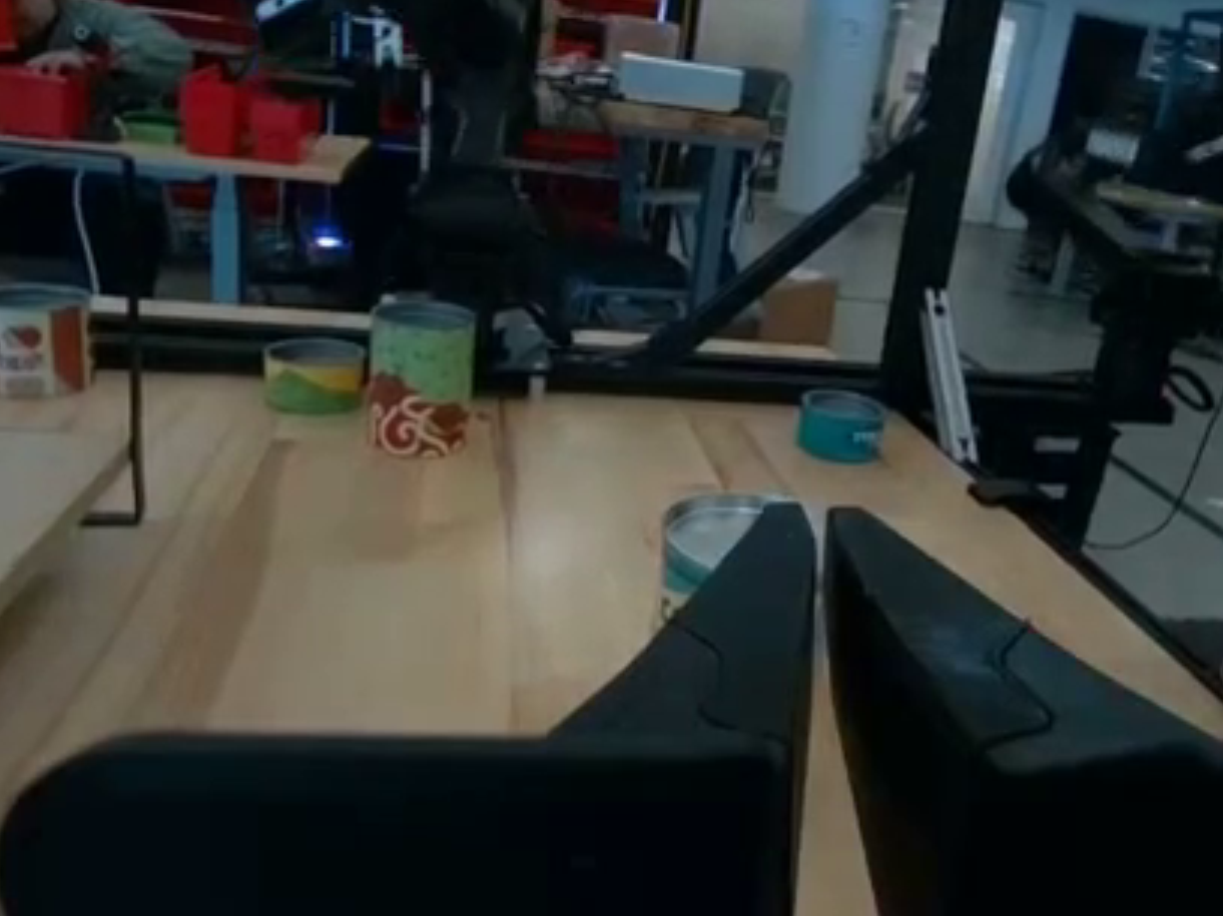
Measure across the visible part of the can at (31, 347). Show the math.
Actual size ≈ 7.0 cm
Edge pixels: (31, 286), (31, 394)
Apparent size = 394 − 286 = 108 px
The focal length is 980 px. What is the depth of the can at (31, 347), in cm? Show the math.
Depth = focal length × actual size / apparent size = 980 × 7.0 / 108 = 63.5 cm
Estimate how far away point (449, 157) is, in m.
0.674
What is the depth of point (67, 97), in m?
2.208
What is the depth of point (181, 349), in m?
0.700
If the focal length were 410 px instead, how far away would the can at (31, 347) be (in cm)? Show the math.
Depth = focal length × actual size / apparent size = 410 × 7.0 / 108 = 26.6 cm
